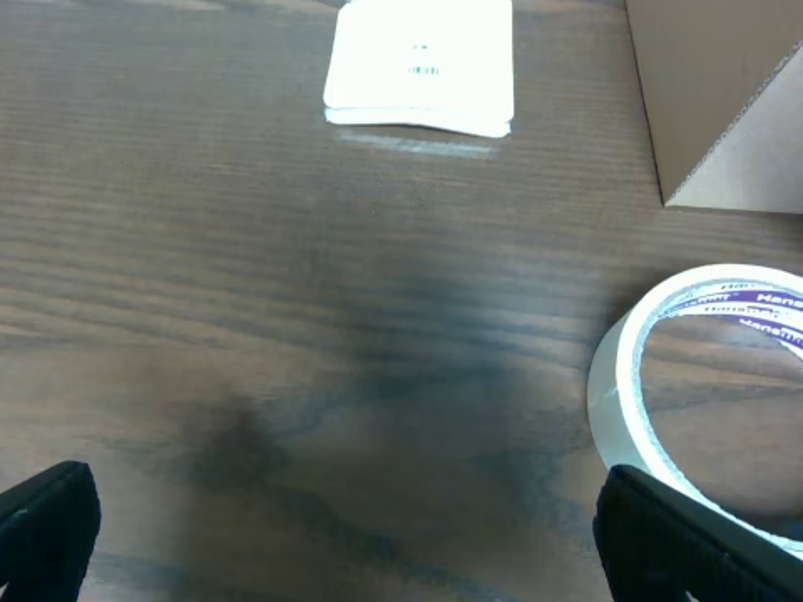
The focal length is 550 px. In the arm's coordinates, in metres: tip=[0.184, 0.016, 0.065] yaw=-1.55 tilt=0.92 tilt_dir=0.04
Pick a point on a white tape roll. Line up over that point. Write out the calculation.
White tape roll: at (751, 295)
Spot straight below the gripper: (344, 528)
Error right in the picture: about 0.132 m
Error up in the picture: about 0.068 m
Picture right, in the arm's axes = (cos(yaw), sin(yaw)) = (cos(-1.55), sin(-1.55)) = (0.021, -1.000)
Picture up, in the arm's axes = (-sin(yaw), cos(yaw)) = (1.000, 0.021)
Move = error right * picture right + error up * picture up = 0.132 * (0.021, -1.000) + 0.068 * (1.000, 0.021) = (0.071, -0.131) m
Goal = tip + move = (0.184, 0.016) + (0.071, -0.131) = (0.255, -0.115) m
Length of the move = sqrt(0.071^2 + (-0.131)^2) = 0.149 m
Already lined up (within 0.02 m)? 0.149 >= 0.02, so no
